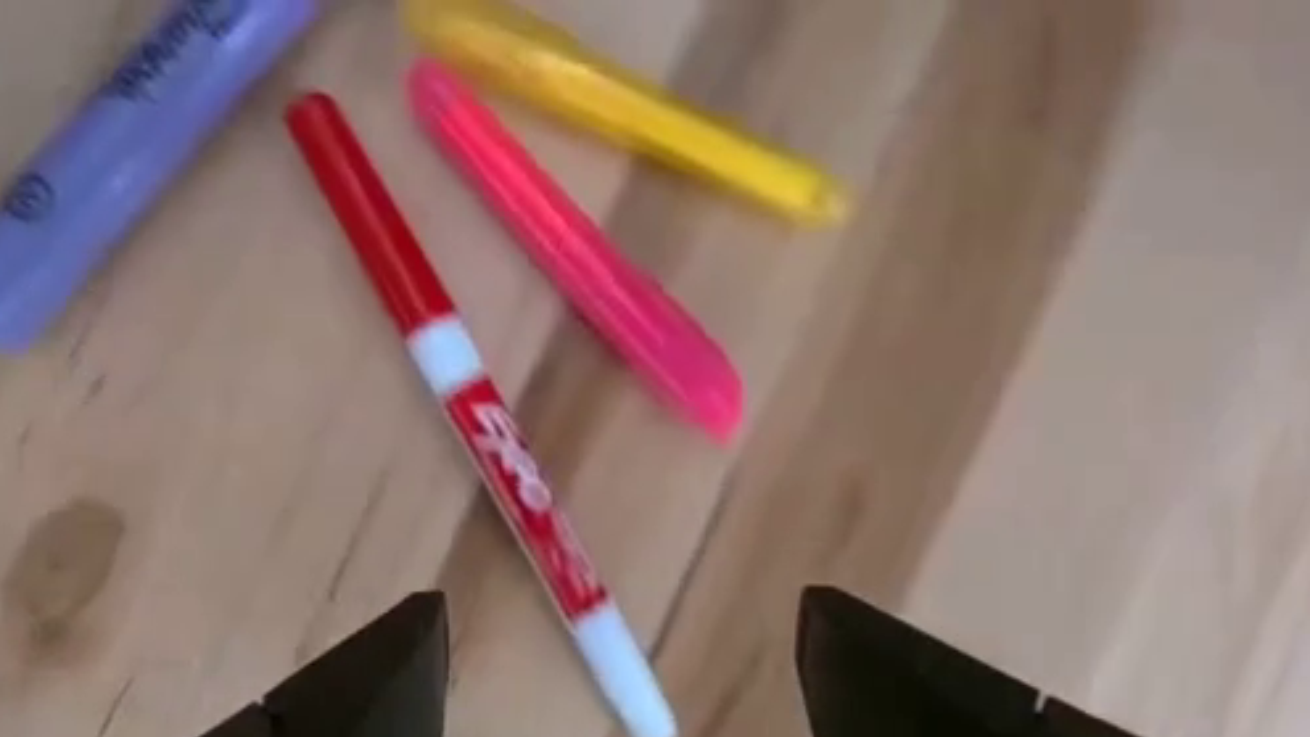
The pink marker at (x=616, y=294) is approximately 12 mm in width.
The length of the pink marker at (x=616, y=294) is about 88 mm.
Measured from the camera, the red marker at (x=373, y=225) is 156 mm away.
